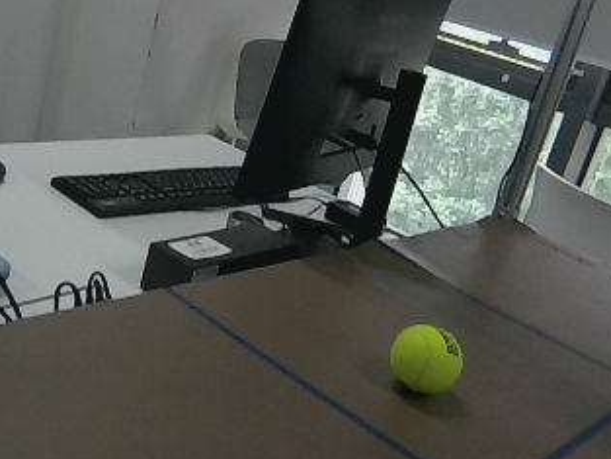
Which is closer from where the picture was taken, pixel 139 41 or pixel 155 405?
pixel 155 405

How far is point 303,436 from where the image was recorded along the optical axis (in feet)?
2.833

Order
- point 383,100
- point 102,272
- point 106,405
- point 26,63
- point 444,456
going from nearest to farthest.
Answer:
point 106,405
point 444,456
point 102,272
point 383,100
point 26,63

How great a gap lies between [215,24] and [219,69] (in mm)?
141

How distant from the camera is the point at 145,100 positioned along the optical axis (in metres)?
2.540

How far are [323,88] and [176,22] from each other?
139.5 cm

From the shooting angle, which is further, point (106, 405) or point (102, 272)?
point (102, 272)

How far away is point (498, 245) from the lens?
1.593 m

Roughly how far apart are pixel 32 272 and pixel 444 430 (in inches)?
22.36

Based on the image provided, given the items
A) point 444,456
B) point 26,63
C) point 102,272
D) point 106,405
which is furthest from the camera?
point 26,63

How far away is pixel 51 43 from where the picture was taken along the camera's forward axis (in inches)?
106.93

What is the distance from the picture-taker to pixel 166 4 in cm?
246.9

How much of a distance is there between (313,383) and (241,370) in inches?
3.11

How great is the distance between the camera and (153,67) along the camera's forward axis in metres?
2.513

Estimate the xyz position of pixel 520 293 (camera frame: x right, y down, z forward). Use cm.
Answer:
(31.7, 9.5, 139.2)

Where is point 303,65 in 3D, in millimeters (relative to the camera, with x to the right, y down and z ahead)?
(-3, -214, 1178)

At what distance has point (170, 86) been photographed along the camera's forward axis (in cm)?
258.1

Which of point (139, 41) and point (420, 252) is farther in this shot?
point (139, 41)

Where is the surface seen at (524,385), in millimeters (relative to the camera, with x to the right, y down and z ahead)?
(252, 181, 1095)

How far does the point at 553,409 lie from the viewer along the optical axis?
1.052m

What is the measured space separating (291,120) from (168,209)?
41.1 cm

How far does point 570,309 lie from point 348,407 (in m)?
0.571

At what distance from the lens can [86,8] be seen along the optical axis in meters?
2.638
